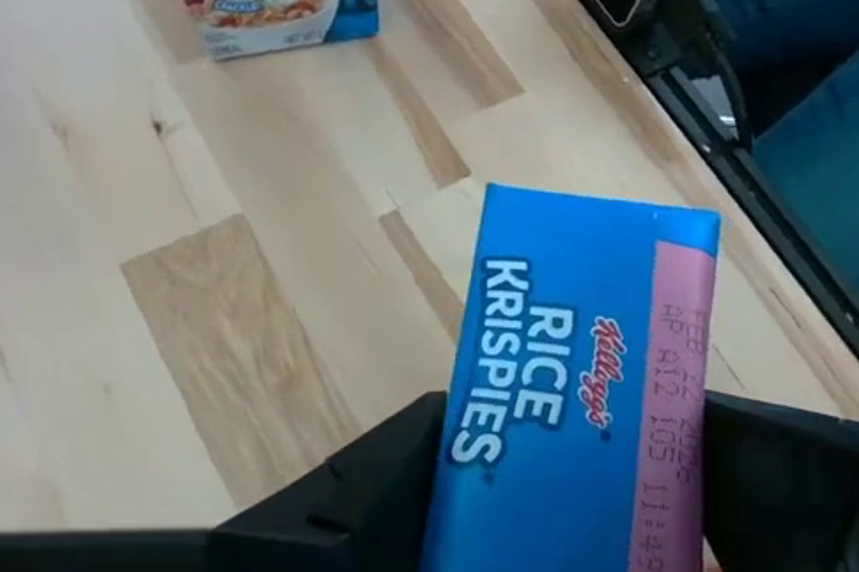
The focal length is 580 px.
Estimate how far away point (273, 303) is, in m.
0.212
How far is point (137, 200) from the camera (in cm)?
21.7
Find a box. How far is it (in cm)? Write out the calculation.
Location: (248, 22)
Edge pixels: (197, 26), (378, 26)
Apparent span = 378 - 197 = 181 px
Physical span ≈ 7.3 cm
Depth = focal length × physical span / apparent span = 580 × 7.3 / 181 = 23.4 cm
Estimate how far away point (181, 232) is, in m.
0.215
